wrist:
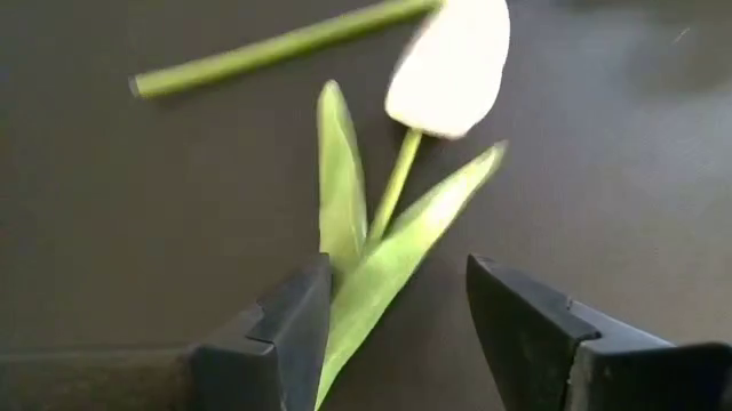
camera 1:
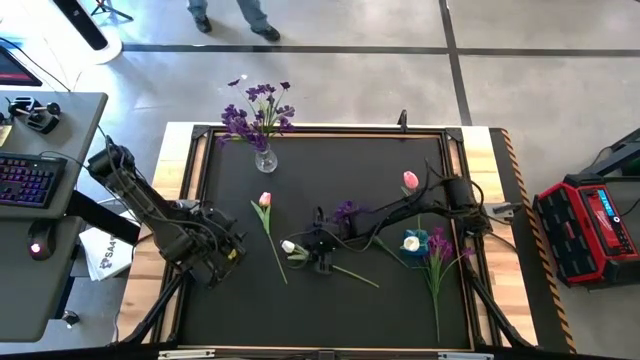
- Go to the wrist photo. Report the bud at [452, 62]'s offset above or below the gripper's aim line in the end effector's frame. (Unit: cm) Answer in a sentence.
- The up/down offset of the bud at [452, 62] from the tool axis, in the tool frame, is 5.7 cm up.
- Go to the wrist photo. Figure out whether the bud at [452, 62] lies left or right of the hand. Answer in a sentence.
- To reach the bud at [452, 62], the hand has to go right.
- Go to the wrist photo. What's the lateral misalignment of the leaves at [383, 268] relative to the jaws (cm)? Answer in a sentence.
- The lateral shift required before the jaws line up with the leaves at [383, 268] is 0.7 cm left.
